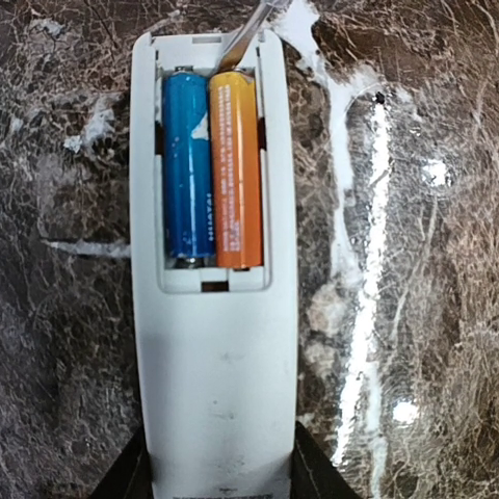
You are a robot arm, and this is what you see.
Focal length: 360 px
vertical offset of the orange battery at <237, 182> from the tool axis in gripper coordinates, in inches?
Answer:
2.7 in up
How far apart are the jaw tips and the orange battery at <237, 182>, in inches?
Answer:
about 2.8 in
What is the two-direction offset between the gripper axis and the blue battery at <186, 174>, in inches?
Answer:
0.3 in left; 2.8 in up
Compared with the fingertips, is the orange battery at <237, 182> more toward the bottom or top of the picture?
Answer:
top
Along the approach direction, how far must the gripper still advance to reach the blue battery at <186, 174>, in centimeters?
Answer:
about 1.3 cm
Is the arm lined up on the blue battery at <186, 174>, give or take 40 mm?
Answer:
no
